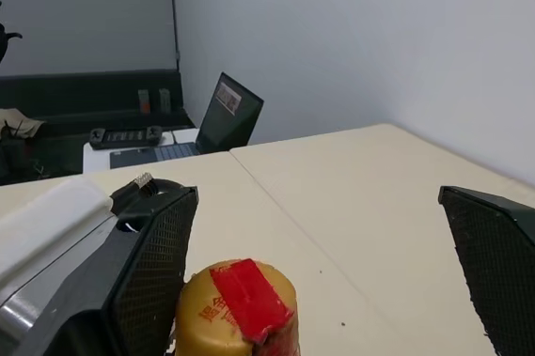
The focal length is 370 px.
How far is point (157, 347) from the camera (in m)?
0.073
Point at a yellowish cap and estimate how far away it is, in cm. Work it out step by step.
Pixel: (233, 321)
Opposite edges: (175, 323), (298, 323)
Apparent size = 298 − 175 = 123 px
Real size ≈ 2.8 cm
Depth = focal length × real size / apparent size = 370 × 2.8 / 123 = 8.4 cm
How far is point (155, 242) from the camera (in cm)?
7.4
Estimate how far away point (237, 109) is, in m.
0.916
